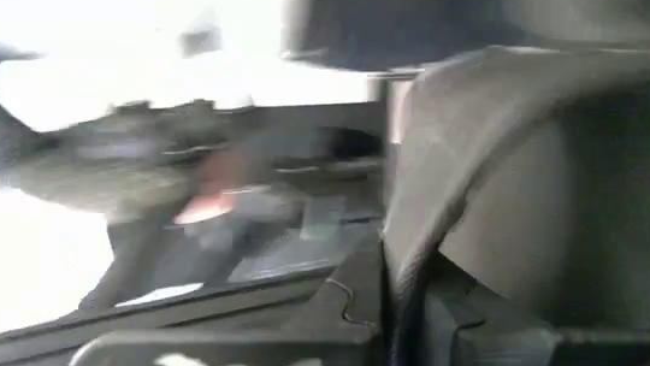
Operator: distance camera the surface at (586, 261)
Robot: Around 0.116 m.
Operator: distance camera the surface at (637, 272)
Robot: Around 0.105 m.
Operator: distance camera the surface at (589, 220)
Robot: Around 0.114 m.
